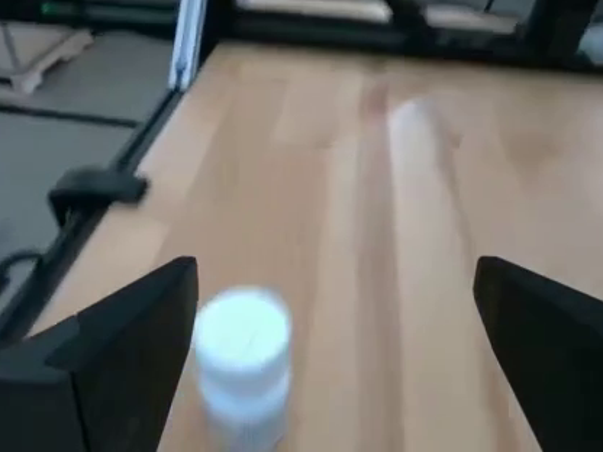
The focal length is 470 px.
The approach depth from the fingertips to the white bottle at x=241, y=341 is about 3.3 centimetres.
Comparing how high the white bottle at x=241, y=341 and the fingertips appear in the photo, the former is lower.
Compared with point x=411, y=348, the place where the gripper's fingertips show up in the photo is higher.
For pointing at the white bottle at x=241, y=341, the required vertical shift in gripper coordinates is down.
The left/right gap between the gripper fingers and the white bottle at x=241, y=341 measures 2.7 centimetres to the left.
